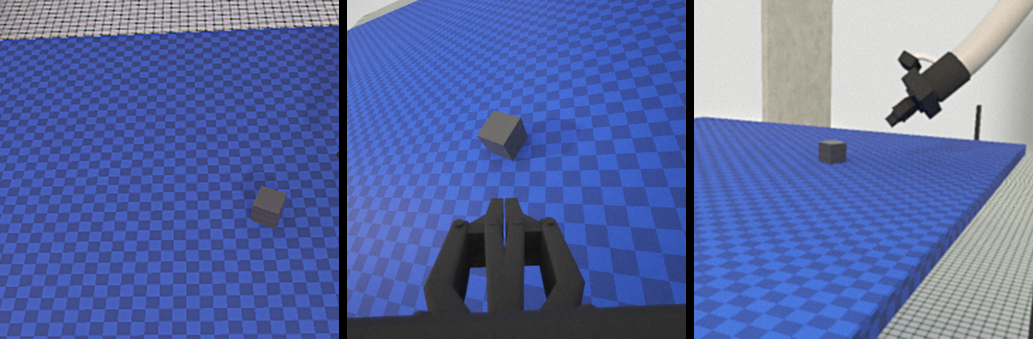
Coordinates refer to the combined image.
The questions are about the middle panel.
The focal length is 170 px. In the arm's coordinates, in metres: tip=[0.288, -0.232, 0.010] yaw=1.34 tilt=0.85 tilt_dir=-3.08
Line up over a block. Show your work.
Block: pixel (503, 135)
Going straight down, the gripper lands at: (529, 227)
Gap right in the picture ≈ -0.013 m
Gap up in the picture ≈ 0.093 m
Picture right, in the arm's axes = (cos(yaw), sin(yaw)) = (cos(1.34), sin(1.34)) = (0.229, 0.973)
Picture up, in the arm's axes = (-sin(yaw), cos(yaw)) = (-0.973, 0.229)
Move = gap right · picture right + gap up · picture up = -0.013 · (0.229, 0.973) + 0.093 · (-0.973, 0.229) = (-0.093, 0.009) m
Goal = tip + move = (0.288, -0.232) + (-0.093, 0.009) = (0.195, -0.223) m
Distance to move = √((-0.093)² + 0.009²) = 0.093 m
Lined up to begin with (within 0.02 m)? 0.093 ≥ 0.02, so no
